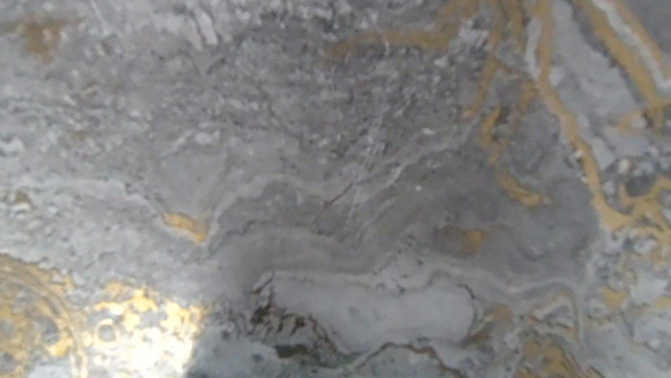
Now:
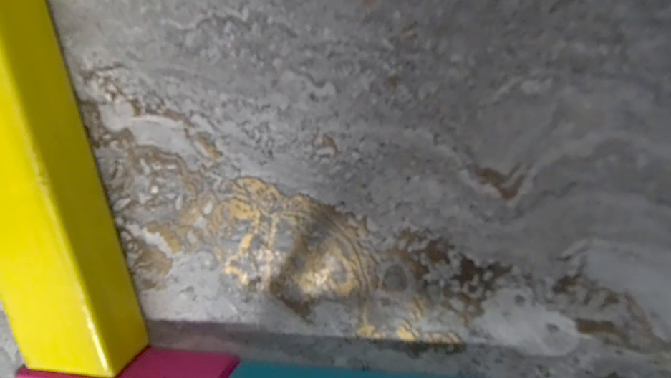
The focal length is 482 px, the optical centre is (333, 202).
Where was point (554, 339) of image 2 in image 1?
[261, 368]
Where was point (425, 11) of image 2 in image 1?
[100, 70]
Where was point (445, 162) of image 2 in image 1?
[139, 210]
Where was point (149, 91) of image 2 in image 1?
out of view
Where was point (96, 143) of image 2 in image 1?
out of view
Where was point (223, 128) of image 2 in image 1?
out of view
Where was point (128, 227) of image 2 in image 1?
out of view
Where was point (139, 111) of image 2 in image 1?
out of view
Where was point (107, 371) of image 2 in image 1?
out of view
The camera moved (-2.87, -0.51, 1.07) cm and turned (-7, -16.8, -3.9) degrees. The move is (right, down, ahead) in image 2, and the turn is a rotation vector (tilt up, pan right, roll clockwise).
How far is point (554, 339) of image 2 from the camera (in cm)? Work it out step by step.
In image 1: (261, 368)
Lens distortion: small, but non-square pixels can throw off triangulation
Depth by eye: about 9.1 cm
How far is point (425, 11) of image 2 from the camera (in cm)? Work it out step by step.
In image 1: (100, 70)
Lens distortion: small, but non-square pixels can throw off triangulation
Depth by eye: about 8.0 cm
